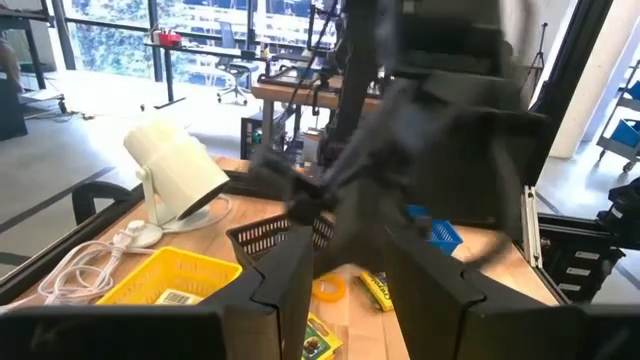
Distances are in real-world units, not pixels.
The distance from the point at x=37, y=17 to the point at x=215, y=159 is 450.7 cm.
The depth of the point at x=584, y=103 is 335.1 cm.
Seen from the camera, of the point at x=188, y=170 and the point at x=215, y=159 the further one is the point at x=215, y=159.
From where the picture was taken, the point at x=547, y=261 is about 67.1 cm away.
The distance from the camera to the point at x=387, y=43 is 21.1 cm.
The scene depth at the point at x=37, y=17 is 367.4 cm.
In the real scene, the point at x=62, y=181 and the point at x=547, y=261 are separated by 284.5 cm, point to point.
